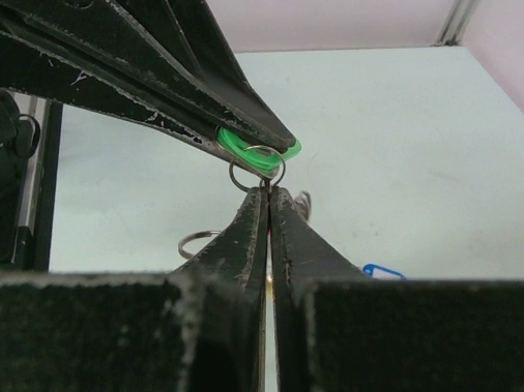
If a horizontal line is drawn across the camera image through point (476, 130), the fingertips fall below it.
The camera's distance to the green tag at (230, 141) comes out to 144 mm.
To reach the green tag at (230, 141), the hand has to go left.
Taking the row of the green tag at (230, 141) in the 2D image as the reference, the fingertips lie below it.
